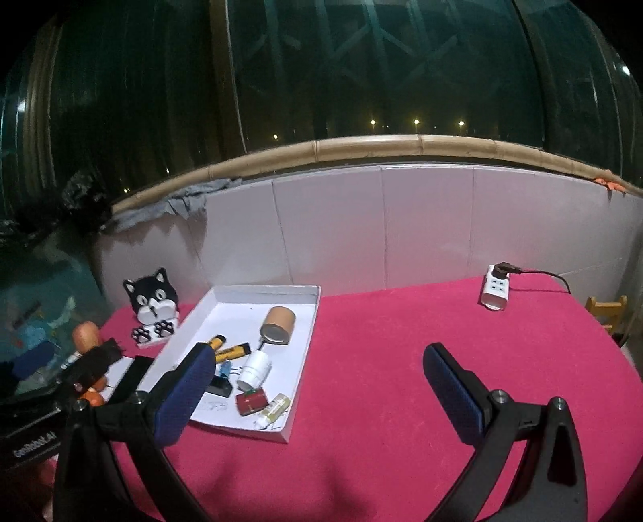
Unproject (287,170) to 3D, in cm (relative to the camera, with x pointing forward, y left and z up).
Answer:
(44.2, 6.1, 19.2)

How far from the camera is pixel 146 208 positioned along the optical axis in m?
0.44

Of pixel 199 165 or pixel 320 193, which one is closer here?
pixel 320 193

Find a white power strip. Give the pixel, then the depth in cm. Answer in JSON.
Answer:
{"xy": [496, 292], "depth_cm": 38.0}

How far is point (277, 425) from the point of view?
0.883 feet

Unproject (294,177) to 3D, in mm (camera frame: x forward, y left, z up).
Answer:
(419, 44, 168)

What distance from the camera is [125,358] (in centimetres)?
38.0

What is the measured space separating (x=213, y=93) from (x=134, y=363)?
1.979 feet

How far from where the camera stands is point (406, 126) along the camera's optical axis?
0.53 metres

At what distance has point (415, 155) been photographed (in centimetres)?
42.2

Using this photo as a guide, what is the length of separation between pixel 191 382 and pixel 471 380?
10.5 centimetres

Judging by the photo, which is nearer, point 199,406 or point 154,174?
point 199,406

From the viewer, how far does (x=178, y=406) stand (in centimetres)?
6.7

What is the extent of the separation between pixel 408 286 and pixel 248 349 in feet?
1.12

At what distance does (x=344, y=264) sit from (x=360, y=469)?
365 mm

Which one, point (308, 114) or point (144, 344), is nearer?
point (144, 344)

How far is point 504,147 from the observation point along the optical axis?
38.8cm

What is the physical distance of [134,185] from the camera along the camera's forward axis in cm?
50.0
